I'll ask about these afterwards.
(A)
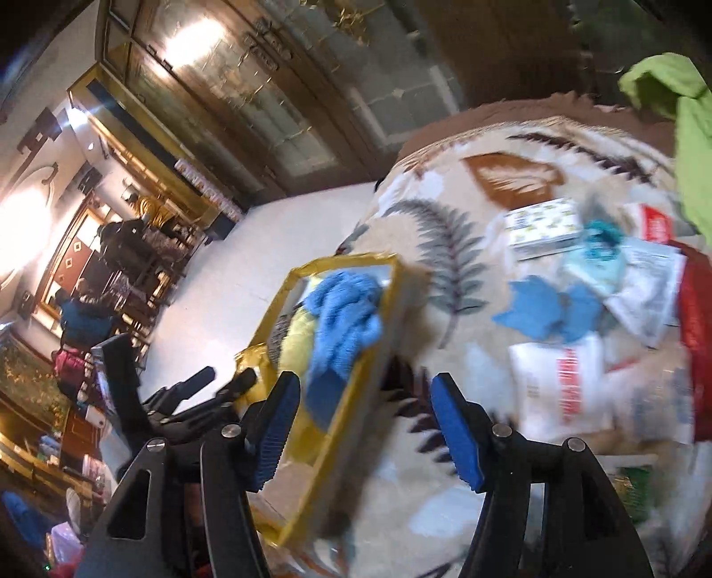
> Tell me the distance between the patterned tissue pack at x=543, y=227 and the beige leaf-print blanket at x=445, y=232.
approximately 4.7in
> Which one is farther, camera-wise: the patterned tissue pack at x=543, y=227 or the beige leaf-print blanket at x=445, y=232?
the beige leaf-print blanket
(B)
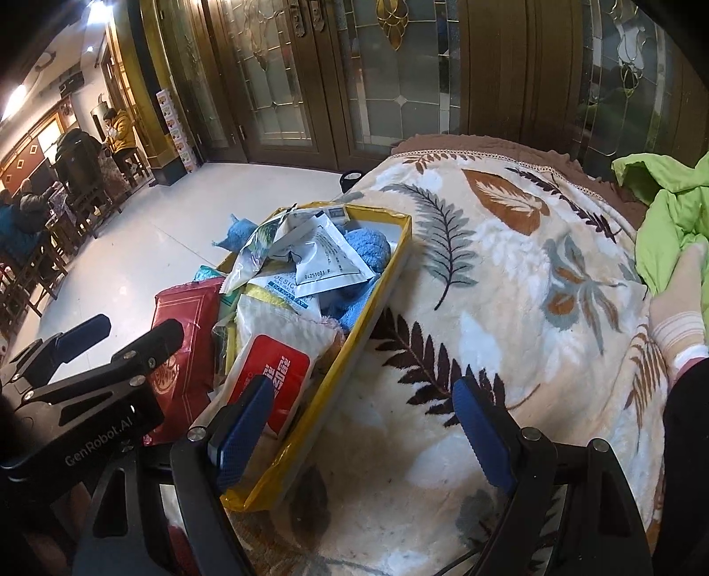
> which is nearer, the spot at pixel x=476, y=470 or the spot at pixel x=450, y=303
the spot at pixel x=476, y=470
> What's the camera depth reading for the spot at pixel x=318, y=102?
approximately 41.1in
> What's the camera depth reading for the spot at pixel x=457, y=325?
approximately 9.4in
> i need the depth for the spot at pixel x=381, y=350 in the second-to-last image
approximately 9.2in
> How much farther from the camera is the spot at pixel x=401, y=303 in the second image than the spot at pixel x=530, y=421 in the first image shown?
3.8in
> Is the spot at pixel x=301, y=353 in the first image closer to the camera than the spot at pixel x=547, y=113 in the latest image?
yep
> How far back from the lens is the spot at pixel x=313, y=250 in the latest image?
approximately 8.1in
